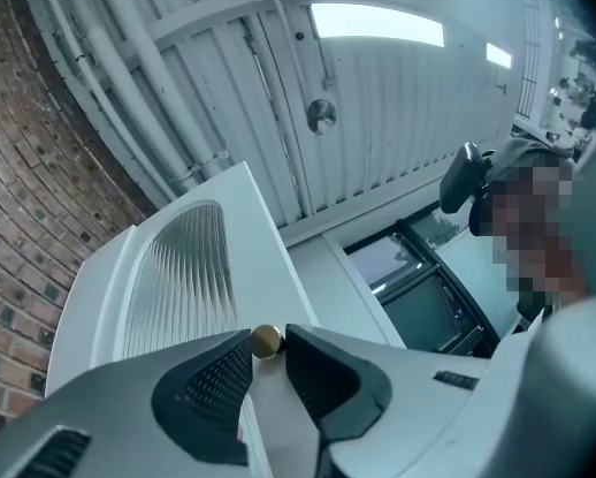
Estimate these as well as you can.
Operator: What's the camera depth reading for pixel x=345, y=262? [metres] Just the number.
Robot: 1.59
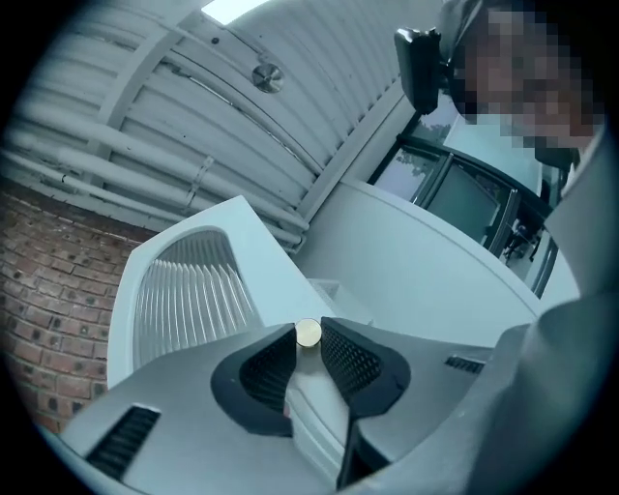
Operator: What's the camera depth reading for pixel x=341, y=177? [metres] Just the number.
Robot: 1.50
